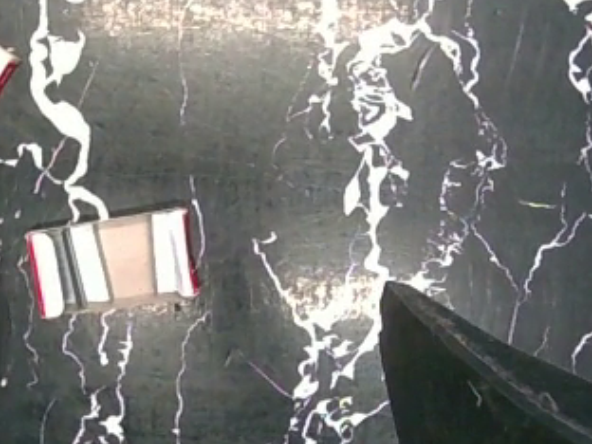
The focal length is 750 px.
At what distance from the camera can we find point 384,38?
323 millimetres

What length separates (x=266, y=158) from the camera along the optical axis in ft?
1.06

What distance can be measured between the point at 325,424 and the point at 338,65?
0.16 meters

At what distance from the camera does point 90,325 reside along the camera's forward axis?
327mm

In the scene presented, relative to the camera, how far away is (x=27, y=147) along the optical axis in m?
0.31

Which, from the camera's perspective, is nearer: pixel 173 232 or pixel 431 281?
pixel 173 232

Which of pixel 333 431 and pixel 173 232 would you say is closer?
pixel 173 232

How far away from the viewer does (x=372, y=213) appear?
33.3 centimetres

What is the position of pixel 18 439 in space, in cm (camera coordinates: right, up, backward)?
(-12.8, -10.0, -33.1)

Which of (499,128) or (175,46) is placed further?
(499,128)

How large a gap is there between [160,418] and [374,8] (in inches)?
8.05

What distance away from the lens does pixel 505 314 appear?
0.35 metres

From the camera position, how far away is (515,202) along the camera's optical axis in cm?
34.0

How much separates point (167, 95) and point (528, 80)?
0.15m

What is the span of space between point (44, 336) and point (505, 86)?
0.23 m

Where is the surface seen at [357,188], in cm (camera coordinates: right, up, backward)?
(2.6, 1.5, -33.1)

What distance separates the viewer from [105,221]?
31.6cm

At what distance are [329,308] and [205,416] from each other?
75mm

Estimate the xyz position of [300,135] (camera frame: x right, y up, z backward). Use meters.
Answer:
(0.001, 0.037, -0.325)

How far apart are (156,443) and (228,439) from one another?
33 mm

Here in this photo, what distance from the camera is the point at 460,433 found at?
0.364ft
